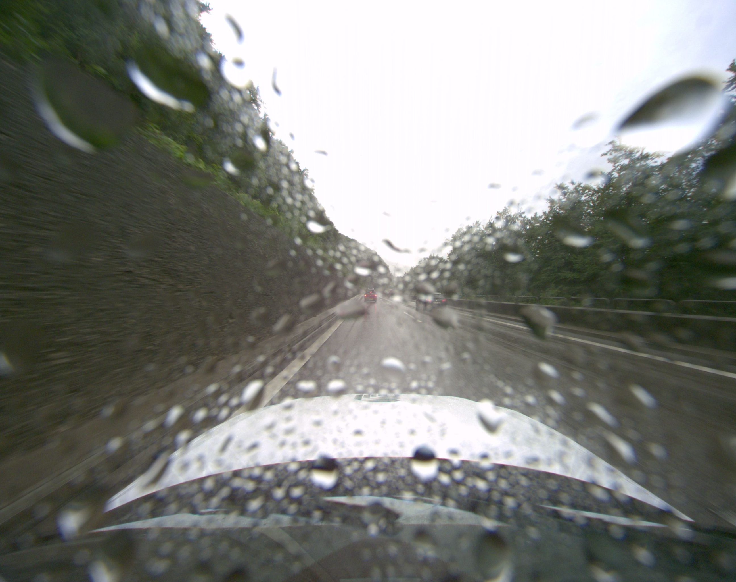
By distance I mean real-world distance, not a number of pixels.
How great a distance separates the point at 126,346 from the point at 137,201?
2.40 m

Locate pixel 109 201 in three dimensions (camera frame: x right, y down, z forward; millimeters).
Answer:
(-3800, -1248, 3967)

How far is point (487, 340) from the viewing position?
27.2 feet

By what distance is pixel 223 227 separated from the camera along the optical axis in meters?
7.27

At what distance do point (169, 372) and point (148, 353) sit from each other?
43cm

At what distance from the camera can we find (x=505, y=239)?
45957 mm

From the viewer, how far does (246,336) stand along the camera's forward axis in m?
6.89

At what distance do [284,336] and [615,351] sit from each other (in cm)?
889

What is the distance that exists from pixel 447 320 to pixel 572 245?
21.5 m

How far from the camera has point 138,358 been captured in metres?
3.77

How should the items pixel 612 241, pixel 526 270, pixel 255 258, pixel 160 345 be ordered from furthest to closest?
pixel 526 270 → pixel 612 241 → pixel 255 258 → pixel 160 345

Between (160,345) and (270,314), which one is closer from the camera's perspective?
(160,345)

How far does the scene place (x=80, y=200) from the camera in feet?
11.7

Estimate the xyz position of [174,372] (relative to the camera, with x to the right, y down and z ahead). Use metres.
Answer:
(-3.08, 1.26, 4.26)

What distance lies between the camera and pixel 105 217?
150 inches

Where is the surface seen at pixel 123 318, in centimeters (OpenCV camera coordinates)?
(-338, 40, 373)

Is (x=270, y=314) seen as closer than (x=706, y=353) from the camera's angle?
No

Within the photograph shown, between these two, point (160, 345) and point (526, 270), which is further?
point (526, 270)

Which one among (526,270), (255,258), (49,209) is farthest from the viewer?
(526,270)

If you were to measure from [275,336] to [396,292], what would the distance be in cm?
6871

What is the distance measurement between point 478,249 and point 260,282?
2097 inches

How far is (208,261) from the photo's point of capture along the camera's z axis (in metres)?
6.18

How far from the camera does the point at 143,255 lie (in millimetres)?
4296
